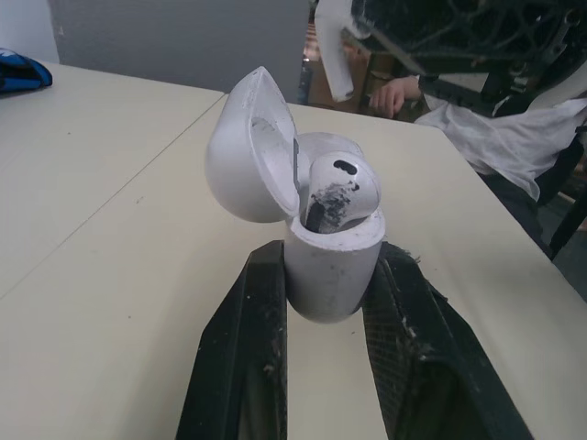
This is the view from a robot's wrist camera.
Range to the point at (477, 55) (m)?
0.083 meters, roughly.

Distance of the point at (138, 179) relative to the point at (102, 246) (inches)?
They're about 4.0 inches apart.

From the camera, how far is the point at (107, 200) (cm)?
Roughly 30.3 centimeters.

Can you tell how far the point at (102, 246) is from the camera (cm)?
Approximately 25.5 centimeters.

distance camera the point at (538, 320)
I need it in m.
Approximately 0.254 meters.

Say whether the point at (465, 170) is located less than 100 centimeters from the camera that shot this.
Yes.

